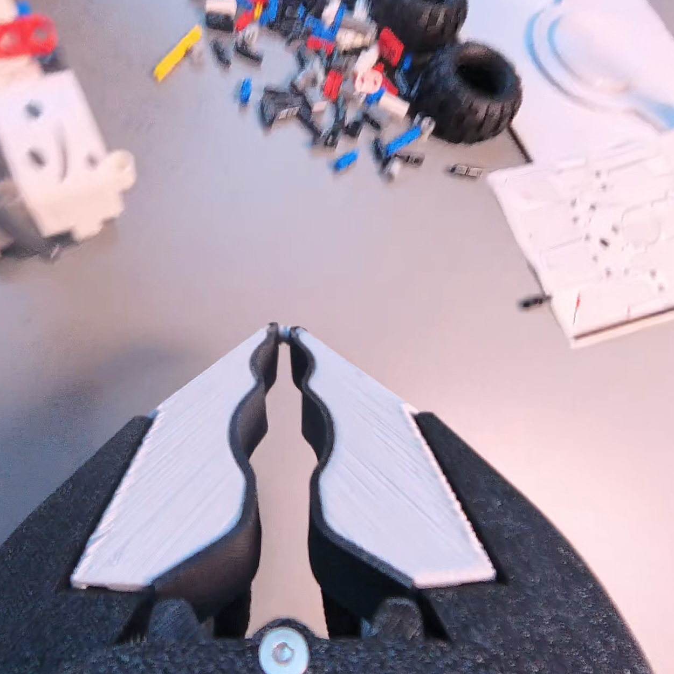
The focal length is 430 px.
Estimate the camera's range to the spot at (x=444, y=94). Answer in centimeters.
roughly 24.9 centimeters

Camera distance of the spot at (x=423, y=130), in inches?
roughly 10.2 inches

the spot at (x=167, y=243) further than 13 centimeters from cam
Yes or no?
yes

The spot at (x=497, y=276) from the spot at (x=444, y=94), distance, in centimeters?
roughly 10.0 centimeters

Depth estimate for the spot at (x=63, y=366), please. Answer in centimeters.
roughly 16.4 centimeters

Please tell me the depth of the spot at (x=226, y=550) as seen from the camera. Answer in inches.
roughly 2.5 inches

